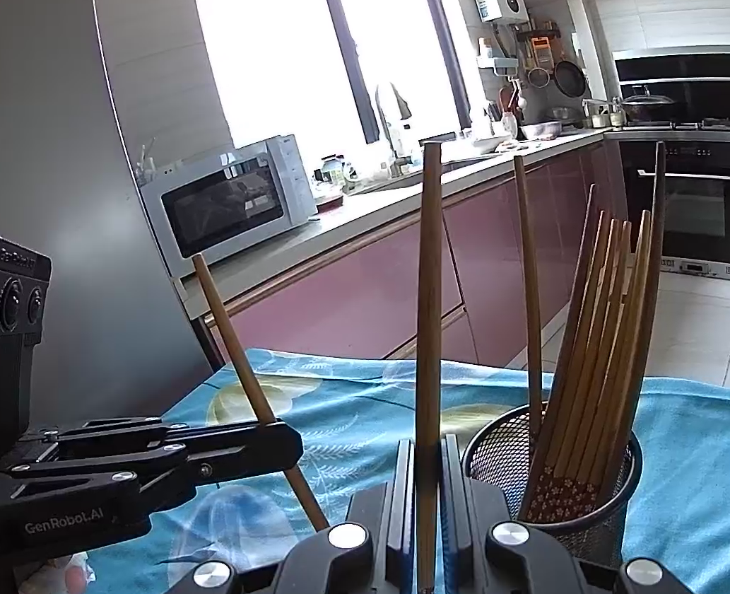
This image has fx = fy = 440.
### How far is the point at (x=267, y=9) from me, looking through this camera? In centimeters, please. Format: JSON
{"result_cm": 149.4}

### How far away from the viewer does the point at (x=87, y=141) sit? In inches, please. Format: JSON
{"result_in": 22.2}

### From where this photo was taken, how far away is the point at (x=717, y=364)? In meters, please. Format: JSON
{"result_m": 1.204}

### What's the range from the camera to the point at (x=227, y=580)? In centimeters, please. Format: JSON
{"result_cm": 6.3}

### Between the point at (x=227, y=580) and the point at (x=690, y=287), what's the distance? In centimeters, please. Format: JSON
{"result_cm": 235.6}

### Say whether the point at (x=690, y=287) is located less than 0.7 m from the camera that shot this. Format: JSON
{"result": false}

